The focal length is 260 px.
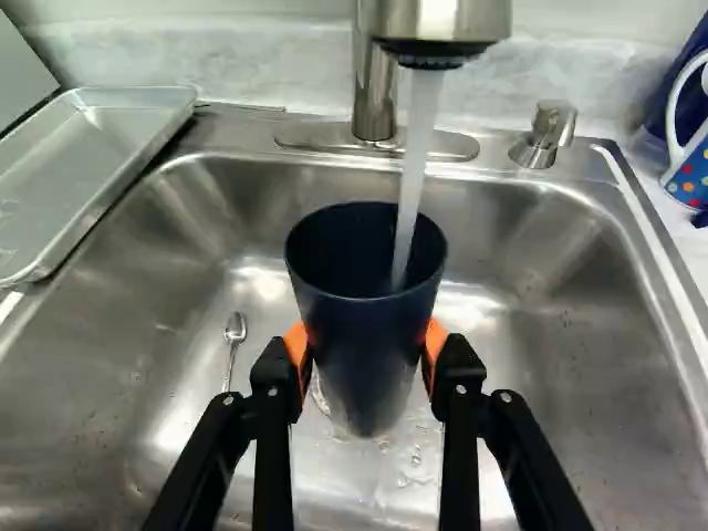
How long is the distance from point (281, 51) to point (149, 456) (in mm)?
549

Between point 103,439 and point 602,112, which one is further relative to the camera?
point 602,112

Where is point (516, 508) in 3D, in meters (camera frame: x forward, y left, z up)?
(0.097, -0.057, -0.087)

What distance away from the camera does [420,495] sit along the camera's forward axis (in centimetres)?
31.7

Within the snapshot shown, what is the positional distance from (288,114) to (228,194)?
144 millimetres

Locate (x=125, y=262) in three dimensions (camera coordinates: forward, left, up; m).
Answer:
(0.299, 0.275, 0.017)

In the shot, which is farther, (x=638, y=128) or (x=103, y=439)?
(x=638, y=128)

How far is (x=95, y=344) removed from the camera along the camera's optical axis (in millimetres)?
278

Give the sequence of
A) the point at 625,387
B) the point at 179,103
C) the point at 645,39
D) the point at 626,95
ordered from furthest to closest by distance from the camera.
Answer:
the point at 179,103
the point at 626,95
the point at 645,39
the point at 625,387

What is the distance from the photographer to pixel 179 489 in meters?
0.085

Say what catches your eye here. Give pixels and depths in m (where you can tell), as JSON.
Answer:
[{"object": "dark cup", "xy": [361, 342]}, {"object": "spoon", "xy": [232, 330], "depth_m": 0.418}, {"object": "faucet", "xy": [444, 20], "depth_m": 0.077}, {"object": "steel sink", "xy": [576, 276], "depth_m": 0.299}, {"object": "water stream", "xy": [415, 155]}, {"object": "metal tray", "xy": [122, 151], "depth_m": 0.338}]

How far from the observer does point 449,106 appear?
35.8cm

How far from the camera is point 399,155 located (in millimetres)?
320

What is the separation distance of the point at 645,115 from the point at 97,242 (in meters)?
0.663

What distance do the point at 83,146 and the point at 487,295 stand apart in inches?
24.65

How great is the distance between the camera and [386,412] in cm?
16.8

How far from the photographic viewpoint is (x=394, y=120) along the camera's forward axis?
0.999 ft

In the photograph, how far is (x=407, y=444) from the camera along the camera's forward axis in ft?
1.141
